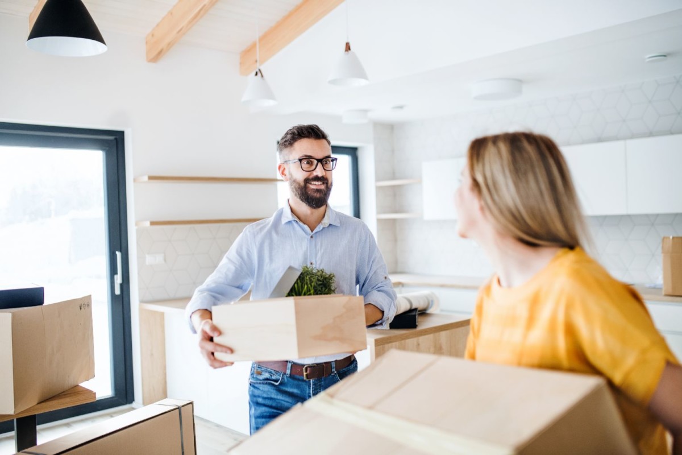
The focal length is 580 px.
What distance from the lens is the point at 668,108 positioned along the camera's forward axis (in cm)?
432

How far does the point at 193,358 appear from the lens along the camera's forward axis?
406cm

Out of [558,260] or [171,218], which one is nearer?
[558,260]

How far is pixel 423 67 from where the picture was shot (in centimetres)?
369

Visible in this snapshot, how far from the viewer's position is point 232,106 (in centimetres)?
479

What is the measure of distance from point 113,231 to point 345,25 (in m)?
2.27

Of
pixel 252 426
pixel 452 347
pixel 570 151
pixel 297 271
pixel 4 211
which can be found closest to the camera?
pixel 297 271

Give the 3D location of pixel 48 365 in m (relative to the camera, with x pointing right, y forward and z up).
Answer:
(-0.90, 1.77, -0.42)

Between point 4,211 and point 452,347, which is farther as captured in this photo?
point 4,211

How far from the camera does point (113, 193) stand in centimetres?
430

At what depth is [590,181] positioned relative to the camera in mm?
4418

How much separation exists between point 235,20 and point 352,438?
4.05 meters

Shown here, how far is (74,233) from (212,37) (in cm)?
181

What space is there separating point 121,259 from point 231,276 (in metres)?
2.73

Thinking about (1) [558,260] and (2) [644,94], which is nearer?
(1) [558,260]

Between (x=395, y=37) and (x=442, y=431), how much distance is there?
3411 millimetres

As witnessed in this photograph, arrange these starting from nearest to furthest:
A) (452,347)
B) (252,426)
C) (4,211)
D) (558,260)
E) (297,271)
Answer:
(558,260) → (297,271) → (252,426) → (452,347) → (4,211)

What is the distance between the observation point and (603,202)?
171 inches

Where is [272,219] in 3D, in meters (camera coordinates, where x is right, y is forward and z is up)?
(-0.24, 2.00, 0.03)

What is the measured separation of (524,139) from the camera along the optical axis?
1004 mm

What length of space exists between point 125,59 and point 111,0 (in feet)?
1.68

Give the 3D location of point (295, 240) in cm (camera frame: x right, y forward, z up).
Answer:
(-16, 198, -5)

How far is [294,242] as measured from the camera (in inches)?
77.8
